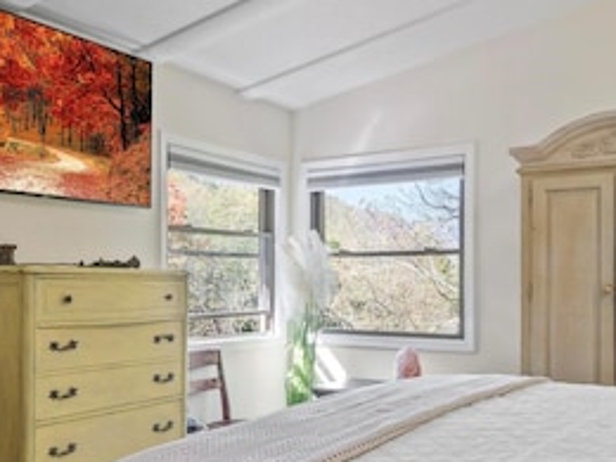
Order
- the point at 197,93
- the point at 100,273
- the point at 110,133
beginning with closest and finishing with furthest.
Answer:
the point at 100,273 → the point at 110,133 → the point at 197,93

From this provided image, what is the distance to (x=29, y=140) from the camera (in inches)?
121

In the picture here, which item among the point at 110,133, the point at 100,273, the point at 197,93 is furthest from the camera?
the point at 197,93

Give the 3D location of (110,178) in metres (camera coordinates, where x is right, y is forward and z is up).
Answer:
(-0.94, 3.46, 0.24)

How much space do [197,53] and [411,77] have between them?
55.8 inches

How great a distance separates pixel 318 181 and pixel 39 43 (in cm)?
217

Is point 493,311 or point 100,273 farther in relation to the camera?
point 493,311

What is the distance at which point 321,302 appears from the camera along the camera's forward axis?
4425 millimetres

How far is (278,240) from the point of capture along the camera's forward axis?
15.8ft

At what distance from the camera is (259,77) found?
4371mm

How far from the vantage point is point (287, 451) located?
1.46 m

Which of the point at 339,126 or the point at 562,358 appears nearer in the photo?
the point at 562,358

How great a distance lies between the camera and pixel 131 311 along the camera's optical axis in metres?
2.97

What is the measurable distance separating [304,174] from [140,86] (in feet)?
5.06

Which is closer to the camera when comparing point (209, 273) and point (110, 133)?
point (110, 133)

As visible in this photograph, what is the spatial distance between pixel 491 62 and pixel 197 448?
348cm

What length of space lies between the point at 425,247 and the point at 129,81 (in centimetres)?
204

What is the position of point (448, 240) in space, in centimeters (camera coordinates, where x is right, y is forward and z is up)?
(86, 448, -7)

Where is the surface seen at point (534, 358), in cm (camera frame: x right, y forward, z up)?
(113, 362, -65)

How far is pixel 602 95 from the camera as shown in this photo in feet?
13.3

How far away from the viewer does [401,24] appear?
4.01 m

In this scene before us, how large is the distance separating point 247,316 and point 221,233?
56 cm

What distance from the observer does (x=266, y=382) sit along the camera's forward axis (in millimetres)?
4600
